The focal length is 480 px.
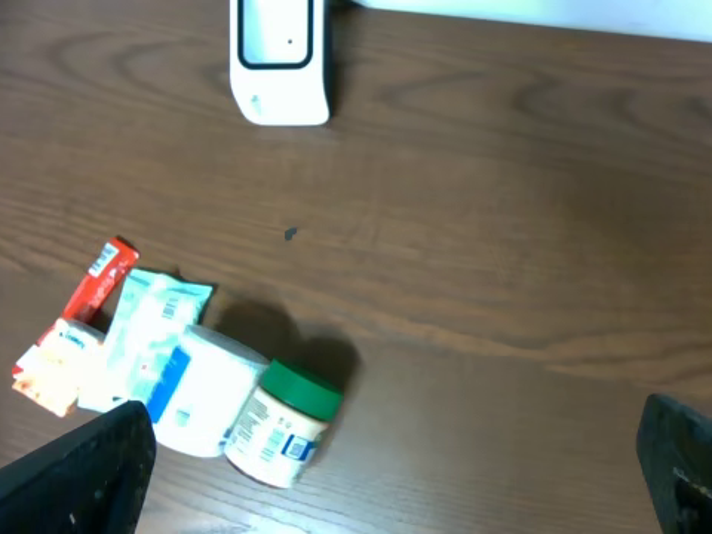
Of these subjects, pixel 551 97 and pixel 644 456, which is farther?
pixel 551 97

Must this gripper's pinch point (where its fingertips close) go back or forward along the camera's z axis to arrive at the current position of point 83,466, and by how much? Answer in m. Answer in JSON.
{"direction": "back", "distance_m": 0.021}

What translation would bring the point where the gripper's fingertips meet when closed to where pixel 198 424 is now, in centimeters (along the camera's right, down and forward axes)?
(-12.6, 8.6, 28.1)

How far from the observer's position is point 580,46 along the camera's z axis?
47.9cm

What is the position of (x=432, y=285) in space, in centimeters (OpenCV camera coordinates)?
(7.2, 1.7, 44.5)

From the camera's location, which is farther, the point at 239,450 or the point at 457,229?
the point at 457,229

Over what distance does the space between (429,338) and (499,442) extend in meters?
0.11

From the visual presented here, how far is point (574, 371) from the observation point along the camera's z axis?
16.05 inches

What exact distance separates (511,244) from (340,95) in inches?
9.26

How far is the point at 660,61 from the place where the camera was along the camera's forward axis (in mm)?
462

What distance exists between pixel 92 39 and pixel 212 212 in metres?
0.27

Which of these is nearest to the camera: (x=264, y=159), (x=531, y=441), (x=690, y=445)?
(x=690, y=445)

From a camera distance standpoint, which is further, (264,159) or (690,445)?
(264,159)

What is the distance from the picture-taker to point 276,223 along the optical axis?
48.3cm

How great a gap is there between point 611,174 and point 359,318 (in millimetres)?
277

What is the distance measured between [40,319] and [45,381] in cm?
8.0

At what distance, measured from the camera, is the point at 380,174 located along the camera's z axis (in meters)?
0.48

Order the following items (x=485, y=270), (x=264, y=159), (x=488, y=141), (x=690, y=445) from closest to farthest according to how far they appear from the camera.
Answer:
1. (x=690, y=445)
2. (x=485, y=270)
3. (x=488, y=141)
4. (x=264, y=159)

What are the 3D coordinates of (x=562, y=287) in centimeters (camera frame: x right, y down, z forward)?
(18.9, 1.8, 42.6)

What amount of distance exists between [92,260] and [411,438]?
36.1 centimetres

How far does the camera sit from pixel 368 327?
0.45 m

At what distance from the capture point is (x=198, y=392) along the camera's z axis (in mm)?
377

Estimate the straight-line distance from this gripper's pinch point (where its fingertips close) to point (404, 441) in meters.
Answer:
0.34

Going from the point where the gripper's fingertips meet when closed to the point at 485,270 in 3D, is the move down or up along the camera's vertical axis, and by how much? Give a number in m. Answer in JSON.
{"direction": "up", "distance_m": 0.031}

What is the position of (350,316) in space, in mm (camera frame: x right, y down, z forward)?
(-4, 46, 449)

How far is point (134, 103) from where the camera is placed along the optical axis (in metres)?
0.54

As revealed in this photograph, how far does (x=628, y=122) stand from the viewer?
1.486ft
